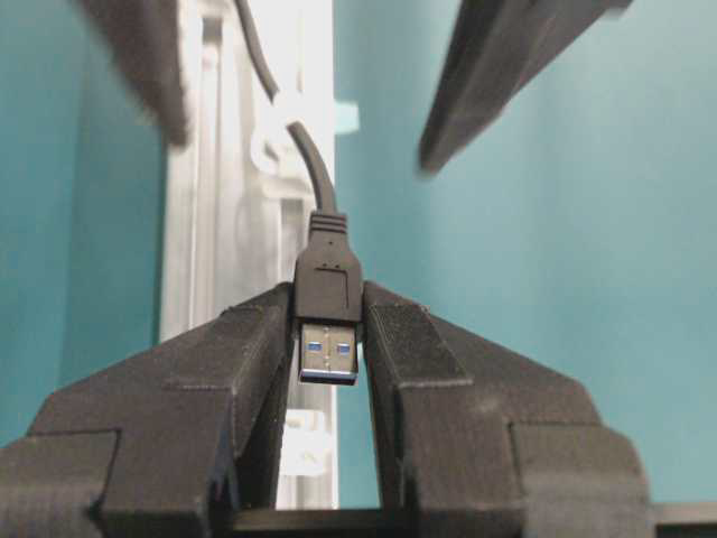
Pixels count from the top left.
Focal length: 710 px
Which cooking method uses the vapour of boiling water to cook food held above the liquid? Steaming
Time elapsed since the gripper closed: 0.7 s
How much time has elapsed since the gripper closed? The elapsed time since the gripper closed is 0.7 s.
Straight-line distance, point (454, 249) to the spot located at (214, 224)? Close to 3.6 inches.
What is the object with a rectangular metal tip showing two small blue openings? It is a USB plug on the end of a cable.
Please verify whether the lens is less than 20 inches from point (99, 192). Yep.
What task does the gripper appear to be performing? Holding a cable by its connector
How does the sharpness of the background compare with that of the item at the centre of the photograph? The background is blurrier
Would you say point (454, 249) lies more than 8 inches from where the camera is? Yep.
Estimate the real-world distance between point (546, 295) and point (25, 270). 7.8 inches
